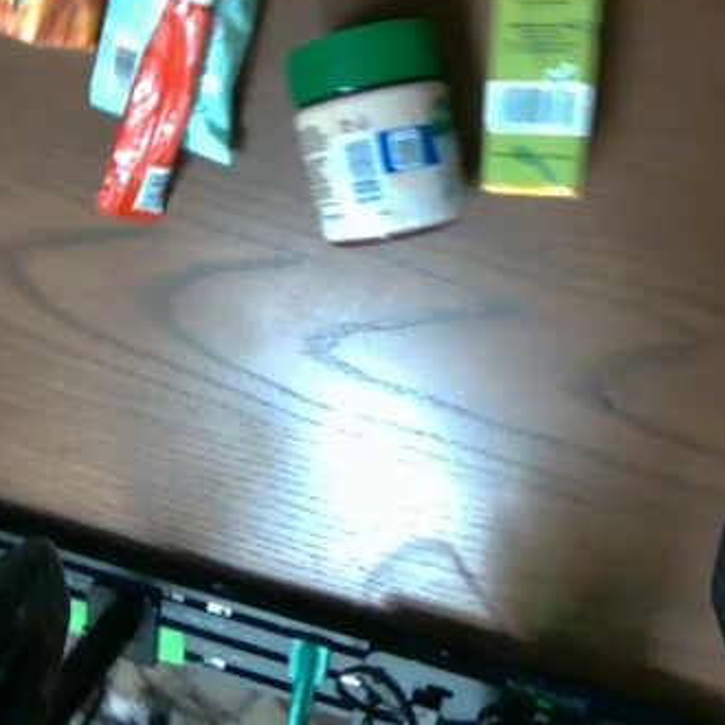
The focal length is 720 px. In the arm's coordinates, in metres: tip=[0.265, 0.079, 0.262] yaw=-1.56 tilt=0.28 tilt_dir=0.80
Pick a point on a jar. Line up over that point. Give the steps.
Jar: pixel (376, 139)
Spot straight below the gripper: (484, 273)
Error right in the picture ≈ -0.041 m
Error up in the picture ≈ 0.061 m
Picture right, in the arm's axes = (cos(yaw), sin(yaw)) = (cos(-1.56), sin(-1.56)) = (0.011, -1.000)
Picture up, in the arm's axes = (-sin(yaw), cos(yaw)) = (1.000, 0.011)
Move = error right × picture right + error up × picture up = -0.041 × (0.011, -1.000) + 0.061 × (1.000, 0.011) = (0.061, 0.042) m
New position = tip + move = (0.265, 0.079) + (0.061, 0.042) = (0.326, 0.121) m
Distance to move = √(0.061² + 0.042²) = 0.074 m
Lined up to begin with (within 0.02 m)? 0.074 ≥ 0.02, so no
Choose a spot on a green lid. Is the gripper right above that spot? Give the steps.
Green lid: pixel (383, 53)
Spot straight below the gripper: (484, 273)
Error right in the picture ≈ -0.039 m
Error up in the picture ≈ 0.093 m
Picture right, in the arm's axes = (cos(yaw), sin(yaw)) = (cos(-1.56), sin(-1.56)) = (0.011, -1.000)
Picture up, in the arm's axes = (-sin(yaw), cos(yaw)) = (1.000, 0.011)
Move = error right × picture right + error up × picture up = -0.039 × (0.011, -1.000) + 0.093 × (1.000, 0.011) = (0.093, 0.040) m
New position = tip + move = (0.265, 0.079) + (0.093, 0.040) = (0.358, 0.119) m
Distance to move = √(0.093² + 0.040²) = 0.101 m
Lined up (within 0.02 m)? 0.101 ≥ 0.02, so no
